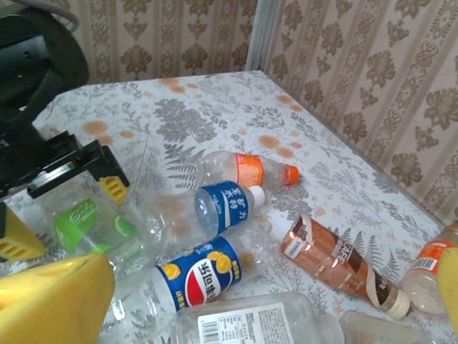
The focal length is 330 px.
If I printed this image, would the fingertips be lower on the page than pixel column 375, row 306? no
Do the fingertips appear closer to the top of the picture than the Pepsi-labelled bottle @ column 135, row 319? yes
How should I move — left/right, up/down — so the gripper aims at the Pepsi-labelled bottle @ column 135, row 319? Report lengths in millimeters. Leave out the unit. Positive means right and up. (-139, -233)
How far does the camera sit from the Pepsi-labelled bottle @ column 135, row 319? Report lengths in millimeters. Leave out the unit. 332
